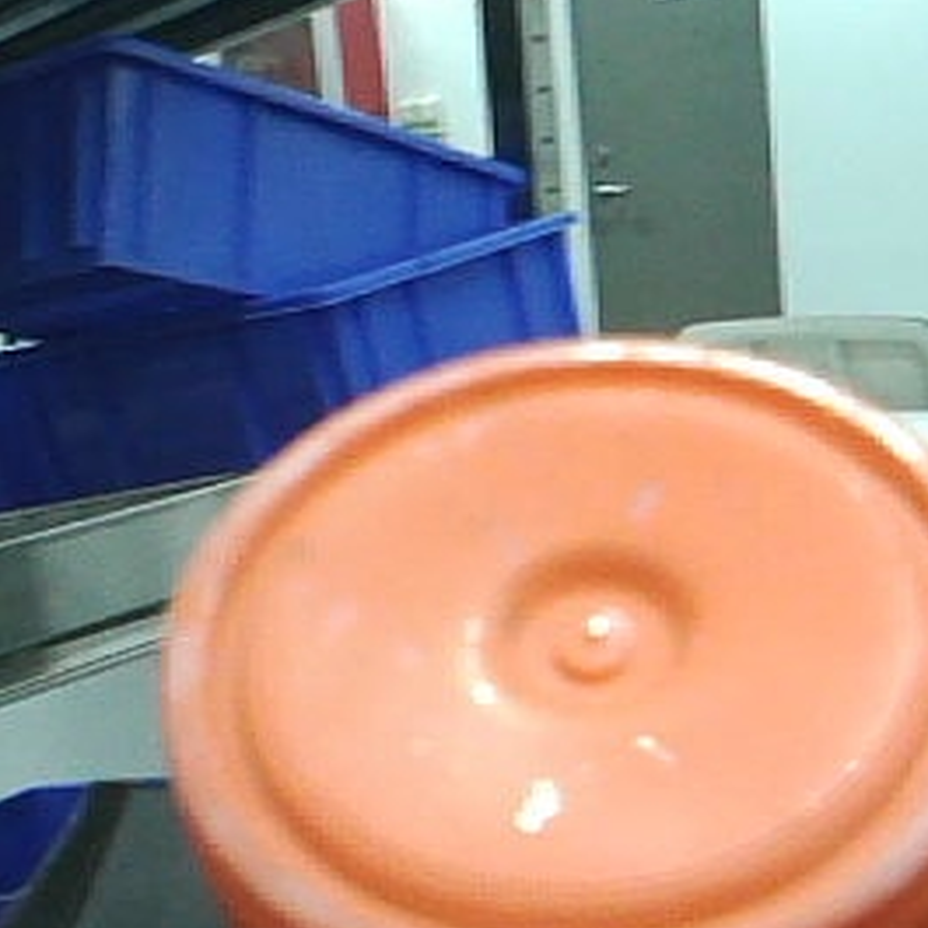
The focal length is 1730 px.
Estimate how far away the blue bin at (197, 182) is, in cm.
128.2
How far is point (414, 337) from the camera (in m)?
1.317
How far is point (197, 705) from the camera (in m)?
0.083
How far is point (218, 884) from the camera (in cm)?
8.2
